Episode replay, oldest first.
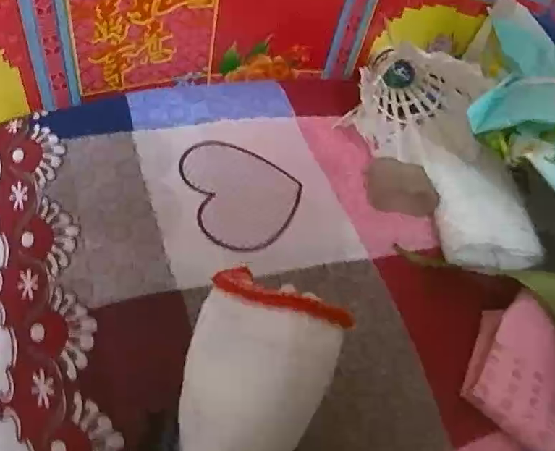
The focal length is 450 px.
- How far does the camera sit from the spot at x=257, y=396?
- about 82 millimetres
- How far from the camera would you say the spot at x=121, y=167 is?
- about 172 millimetres
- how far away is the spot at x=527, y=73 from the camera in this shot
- about 185 millimetres
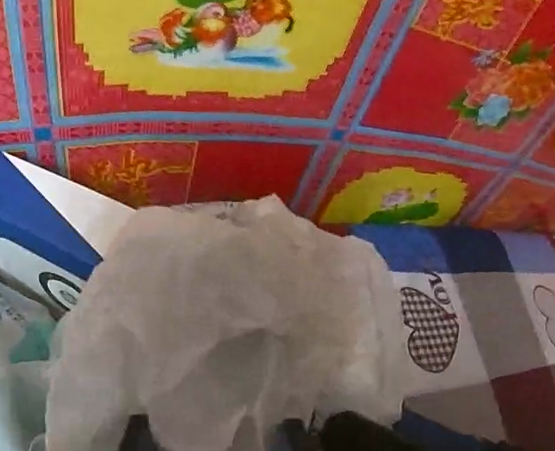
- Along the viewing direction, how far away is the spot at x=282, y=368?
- about 120 millimetres
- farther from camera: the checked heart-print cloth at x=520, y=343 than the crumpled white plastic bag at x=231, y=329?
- yes
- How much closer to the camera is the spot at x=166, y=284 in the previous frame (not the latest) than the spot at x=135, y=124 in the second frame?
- 50 millimetres
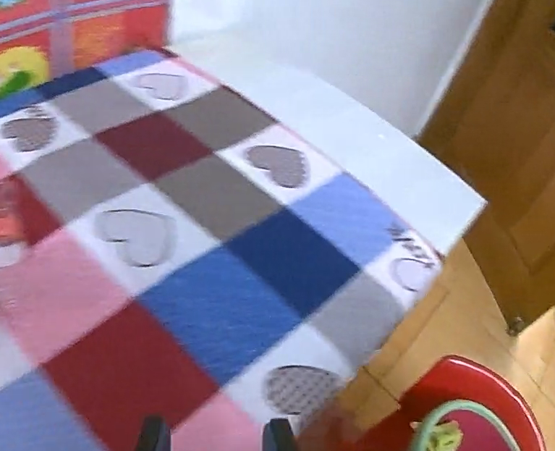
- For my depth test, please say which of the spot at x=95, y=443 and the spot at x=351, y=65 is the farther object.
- the spot at x=351, y=65
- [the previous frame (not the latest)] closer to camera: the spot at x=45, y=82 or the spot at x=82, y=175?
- the spot at x=45, y=82
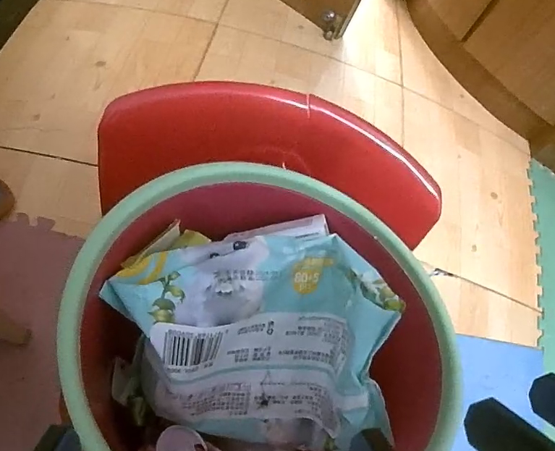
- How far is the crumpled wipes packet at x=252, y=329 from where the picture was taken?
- about 286 millimetres
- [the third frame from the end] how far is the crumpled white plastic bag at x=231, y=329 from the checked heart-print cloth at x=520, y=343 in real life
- about 260 millimetres
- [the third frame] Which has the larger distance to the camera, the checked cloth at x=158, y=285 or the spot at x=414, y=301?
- the spot at x=414, y=301
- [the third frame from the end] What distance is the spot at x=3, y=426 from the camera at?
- about 101 millimetres
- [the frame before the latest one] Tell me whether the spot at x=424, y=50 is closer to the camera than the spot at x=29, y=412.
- no
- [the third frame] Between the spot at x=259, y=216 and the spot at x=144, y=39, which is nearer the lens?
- the spot at x=259, y=216
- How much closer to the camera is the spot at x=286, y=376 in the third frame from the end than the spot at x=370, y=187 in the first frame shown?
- 68 millimetres
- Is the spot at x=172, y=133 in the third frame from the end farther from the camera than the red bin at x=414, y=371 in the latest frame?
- no
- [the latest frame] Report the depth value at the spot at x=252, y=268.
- about 270 millimetres
